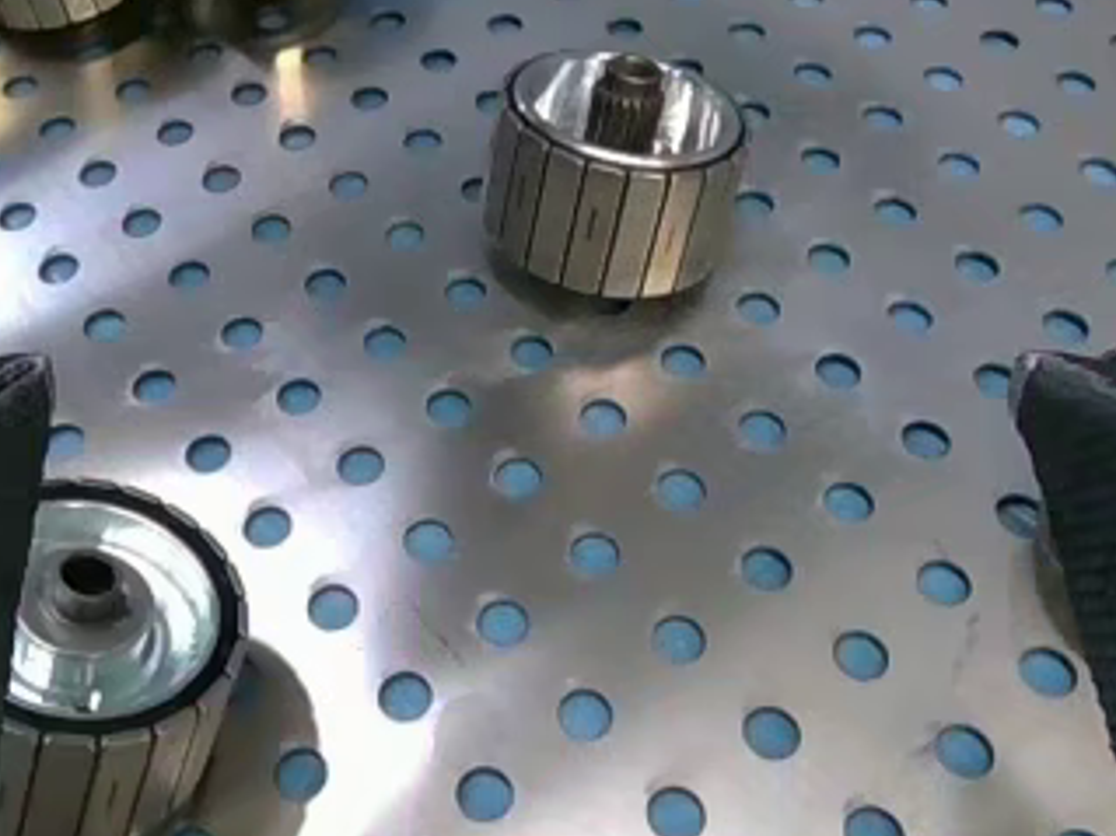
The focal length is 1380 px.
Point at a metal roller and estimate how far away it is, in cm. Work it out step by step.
Position in the image: (613, 173)
Endpoints: (494, 148), (729, 202)
Apparent size = √((729 − 494)² + (202 − 148)²) = 241 px
Real size ≈ 3.3 cm
Distance from the camera = focal length × real size / apparent size = 1380 × 3.3 / 241 = 18.9 cm
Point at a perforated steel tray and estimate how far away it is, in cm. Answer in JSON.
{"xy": [666, 652], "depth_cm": 16.7}
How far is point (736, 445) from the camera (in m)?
0.184
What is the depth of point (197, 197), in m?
0.227
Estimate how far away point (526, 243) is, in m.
0.198
